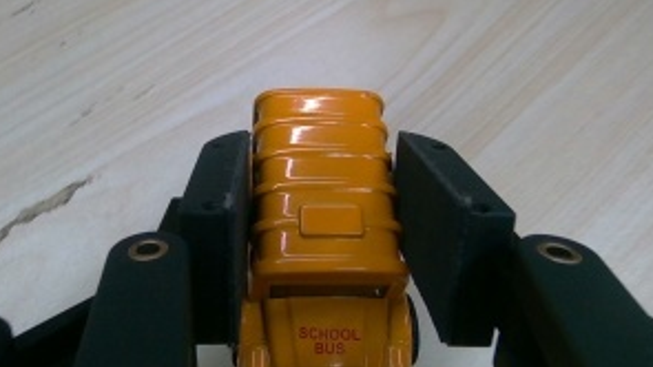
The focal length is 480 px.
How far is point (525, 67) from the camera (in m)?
0.174
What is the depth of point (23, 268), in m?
0.139
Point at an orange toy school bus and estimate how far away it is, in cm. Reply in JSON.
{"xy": [319, 228], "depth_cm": 8.0}
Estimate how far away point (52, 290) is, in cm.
13.6
